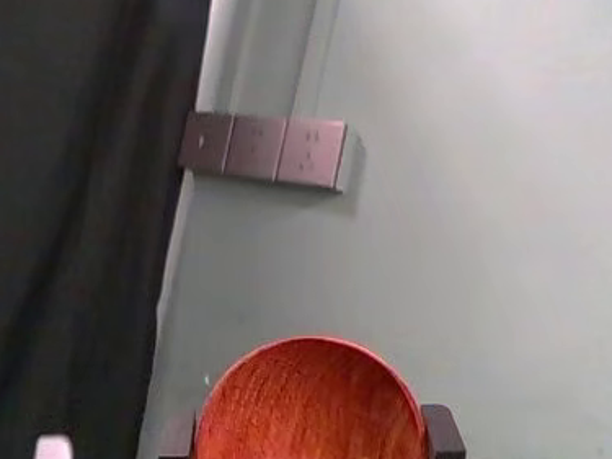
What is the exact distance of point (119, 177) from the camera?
0.904 metres

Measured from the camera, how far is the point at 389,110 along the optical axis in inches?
33.05

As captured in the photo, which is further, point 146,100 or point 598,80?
point 146,100

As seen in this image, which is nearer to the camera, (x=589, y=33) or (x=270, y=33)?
(x=589, y=33)

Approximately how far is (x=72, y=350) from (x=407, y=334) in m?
0.465

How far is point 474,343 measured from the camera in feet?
2.497

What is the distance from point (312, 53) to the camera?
0.901 metres

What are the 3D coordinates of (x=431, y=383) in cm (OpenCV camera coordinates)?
(14.7, 18.0, 77.7)

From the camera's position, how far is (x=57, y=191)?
0.852m

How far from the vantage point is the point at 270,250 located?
2.943 ft

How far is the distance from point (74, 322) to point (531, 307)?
1.962 feet

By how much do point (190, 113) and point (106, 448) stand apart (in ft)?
1.632

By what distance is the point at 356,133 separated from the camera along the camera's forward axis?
0.857m

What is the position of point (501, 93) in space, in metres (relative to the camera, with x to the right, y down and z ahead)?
(0.233, -0.163, 0.776)

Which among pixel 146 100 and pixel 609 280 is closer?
pixel 609 280

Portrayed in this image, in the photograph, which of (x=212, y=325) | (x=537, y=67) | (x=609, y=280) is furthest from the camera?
(x=212, y=325)

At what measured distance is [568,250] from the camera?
2.382 feet

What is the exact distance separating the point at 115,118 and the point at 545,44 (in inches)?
22.37

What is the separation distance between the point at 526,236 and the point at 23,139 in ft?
2.075

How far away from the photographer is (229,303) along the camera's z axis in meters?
0.917

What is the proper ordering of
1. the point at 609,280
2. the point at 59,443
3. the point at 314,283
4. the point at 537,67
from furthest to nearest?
1. the point at 314,283
2. the point at 537,67
3. the point at 609,280
4. the point at 59,443

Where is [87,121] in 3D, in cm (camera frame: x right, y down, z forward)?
(-30.2, -14.9, 86.3)

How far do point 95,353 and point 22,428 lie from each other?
137 millimetres
